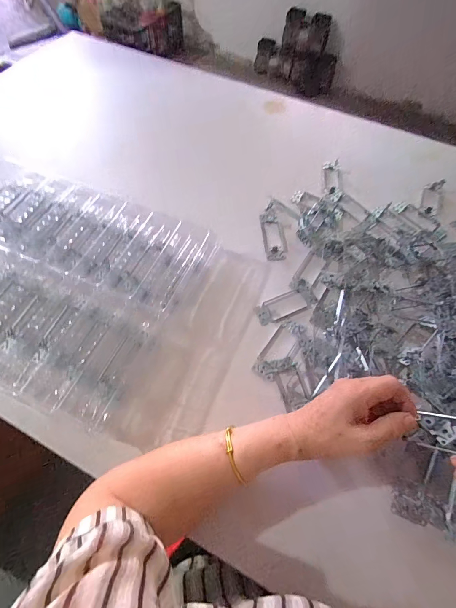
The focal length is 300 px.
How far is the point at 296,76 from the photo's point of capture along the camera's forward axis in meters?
2.201

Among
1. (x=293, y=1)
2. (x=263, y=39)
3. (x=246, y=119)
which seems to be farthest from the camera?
(x=263, y=39)

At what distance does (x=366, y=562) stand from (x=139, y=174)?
2.878ft

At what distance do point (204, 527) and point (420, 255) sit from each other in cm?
56.1

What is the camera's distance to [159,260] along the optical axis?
1.620ft

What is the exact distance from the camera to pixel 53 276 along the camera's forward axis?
47.4cm

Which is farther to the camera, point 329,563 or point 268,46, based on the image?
point 268,46

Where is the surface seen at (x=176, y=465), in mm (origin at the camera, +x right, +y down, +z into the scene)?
(-55, 174, 328)

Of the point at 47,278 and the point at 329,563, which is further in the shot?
the point at 47,278

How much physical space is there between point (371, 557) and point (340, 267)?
0.402m

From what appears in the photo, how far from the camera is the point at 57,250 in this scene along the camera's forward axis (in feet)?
1.626

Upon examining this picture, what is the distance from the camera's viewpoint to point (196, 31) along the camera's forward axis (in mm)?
2190

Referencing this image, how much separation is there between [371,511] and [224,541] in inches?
7.29

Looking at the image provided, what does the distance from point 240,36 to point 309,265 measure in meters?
2.467

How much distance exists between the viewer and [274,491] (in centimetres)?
39.1

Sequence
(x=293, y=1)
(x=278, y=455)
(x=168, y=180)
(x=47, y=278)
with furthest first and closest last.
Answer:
(x=293, y=1), (x=168, y=180), (x=47, y=278), (x=278, y=455)

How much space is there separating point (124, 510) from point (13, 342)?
0.914ft

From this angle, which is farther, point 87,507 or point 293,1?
point 293,1

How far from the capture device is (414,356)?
0.441 m

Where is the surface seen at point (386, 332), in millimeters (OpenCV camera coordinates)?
(248, 44, 475)

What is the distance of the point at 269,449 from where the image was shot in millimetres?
330

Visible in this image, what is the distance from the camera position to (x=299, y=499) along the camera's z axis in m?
0.386

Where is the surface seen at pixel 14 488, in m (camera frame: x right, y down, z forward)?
(-0.413, 0.356, 0.588)
